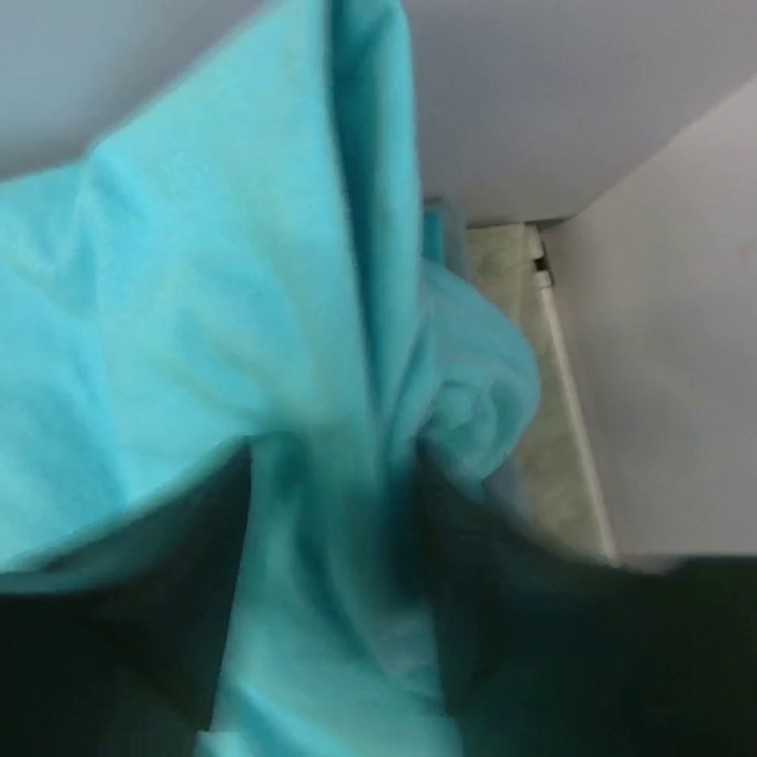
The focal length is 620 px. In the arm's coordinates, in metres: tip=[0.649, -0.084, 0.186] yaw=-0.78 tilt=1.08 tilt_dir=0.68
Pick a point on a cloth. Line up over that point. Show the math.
Cloth: at (63, 335)
Going straight down, the gripper lands at: (332, 451)
Offset right in the picture ≈ -0.076 m
Offset up in the picture ≈ 0.039 m
Picture right, in the arm's axes = (cos(yaw), sin(yaw)) = (cos(-0.78), sin(-0.78)) = (0.711, -0.703)
Picture up, in the arm's axes = (-sin(yaw), cos(yaw)) = (0.703, 0.711)
Move = offset right × picture right + offset up × picture up = -0.076 × (0.711, -0.703) + 0.039 × (0.703, 0.711) = (-0.027, 0.081) m
Goal = tip + move = (0.649, -0.084) + (-0.027, 0.081) = (0.622, -0.003) m
Length of the move = √((-0.027)² + 0.081²) = 0.085 m
Lined up before the move (within 0.02 m)? 0.085 ≥ 0.02, so no
